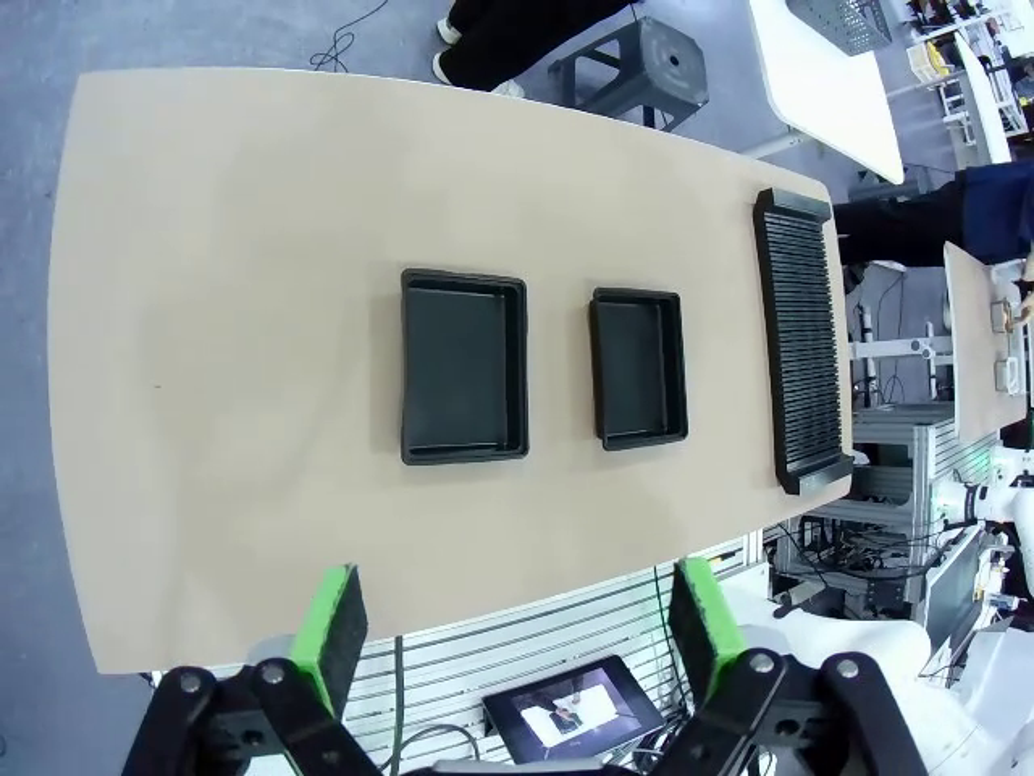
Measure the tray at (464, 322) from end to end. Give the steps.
Actual size ≈ 18.8 cm
Opposite edges: (464, 275), (464, 461)
Apparent size = 461 - 275 = 186 px
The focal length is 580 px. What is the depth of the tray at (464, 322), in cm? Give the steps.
Depth = focal length * actual size / apparent size = 580 * 18.8 / 186 = 58.6 cm
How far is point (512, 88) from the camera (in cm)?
159.8
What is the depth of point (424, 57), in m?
1.482
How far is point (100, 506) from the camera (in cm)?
43.0
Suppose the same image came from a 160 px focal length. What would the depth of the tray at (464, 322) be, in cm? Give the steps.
Depth = focal length * actual size / apparent size = 160 * 18.8 / 186 = 16.2 cm
